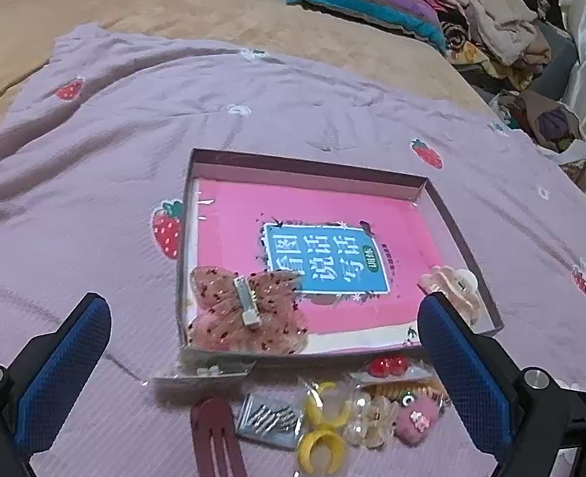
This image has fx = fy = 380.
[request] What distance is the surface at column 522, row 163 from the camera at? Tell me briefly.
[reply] About 69.4cm from the camera.
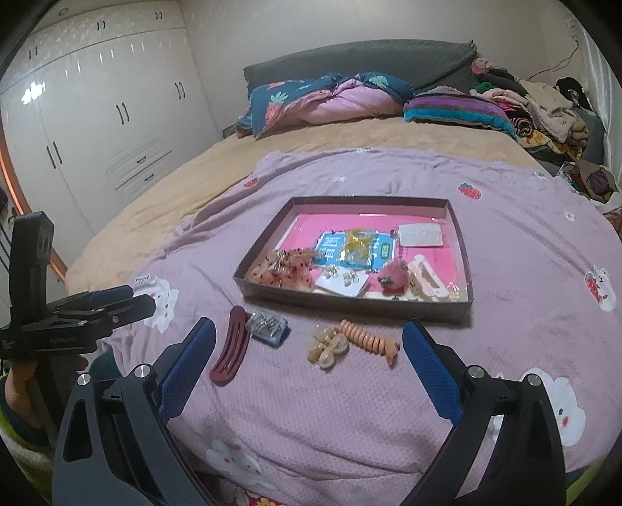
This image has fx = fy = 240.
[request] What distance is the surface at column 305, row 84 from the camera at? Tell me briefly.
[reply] About 119.9cm from the camera.
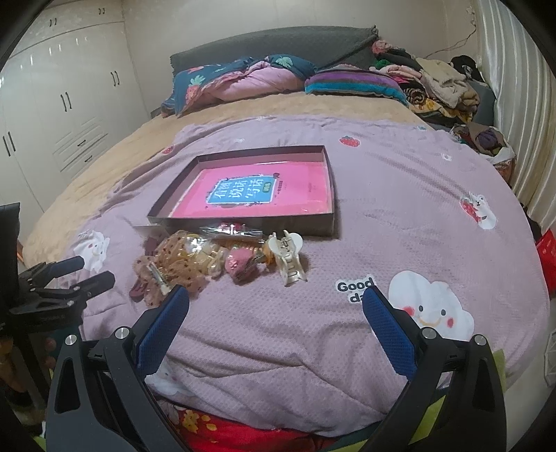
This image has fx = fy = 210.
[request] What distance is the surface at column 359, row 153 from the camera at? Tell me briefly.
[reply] About 45.3cm from the camera.
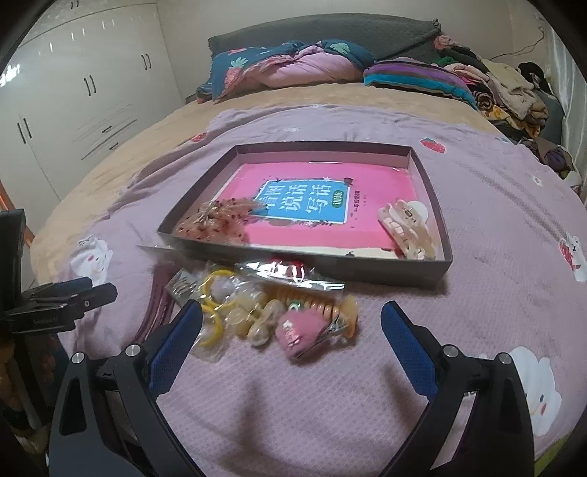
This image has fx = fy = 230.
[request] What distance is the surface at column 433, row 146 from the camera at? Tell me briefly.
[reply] About 35.9cm from the camera.
